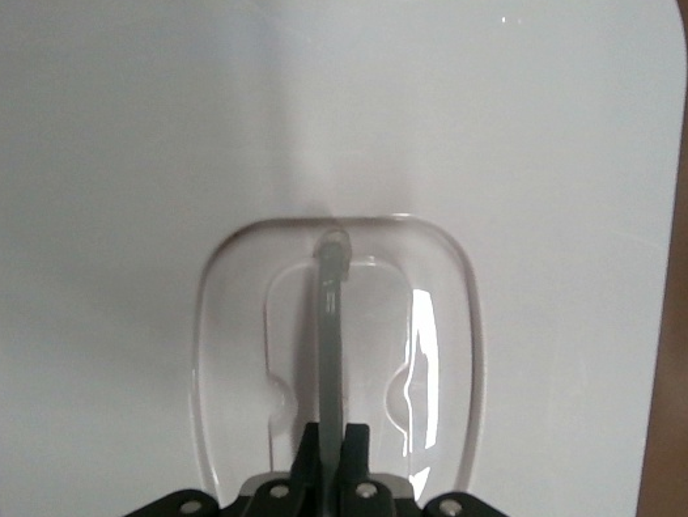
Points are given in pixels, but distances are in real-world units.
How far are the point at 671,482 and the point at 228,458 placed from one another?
46.9cm

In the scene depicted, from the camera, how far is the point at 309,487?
0.406 feet

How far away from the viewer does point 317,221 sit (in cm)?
23.3

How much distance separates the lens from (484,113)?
240mm

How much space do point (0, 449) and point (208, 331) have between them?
10.0 cm

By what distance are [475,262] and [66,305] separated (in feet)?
0.626

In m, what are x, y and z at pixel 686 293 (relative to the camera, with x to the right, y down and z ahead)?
(0.322, 0.033, 0.458)

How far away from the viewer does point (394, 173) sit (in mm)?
238

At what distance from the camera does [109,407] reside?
0.233 meters

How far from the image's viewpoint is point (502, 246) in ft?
0.835

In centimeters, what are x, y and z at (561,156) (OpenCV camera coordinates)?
(10.8, -5.0, 24.7)

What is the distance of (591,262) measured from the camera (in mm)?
261

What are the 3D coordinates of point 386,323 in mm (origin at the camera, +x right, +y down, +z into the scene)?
(20, 31, 241)

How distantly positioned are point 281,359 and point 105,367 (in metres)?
0.080

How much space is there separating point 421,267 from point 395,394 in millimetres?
65

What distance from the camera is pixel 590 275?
263mm

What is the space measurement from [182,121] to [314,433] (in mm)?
146

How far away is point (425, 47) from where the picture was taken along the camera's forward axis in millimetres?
226
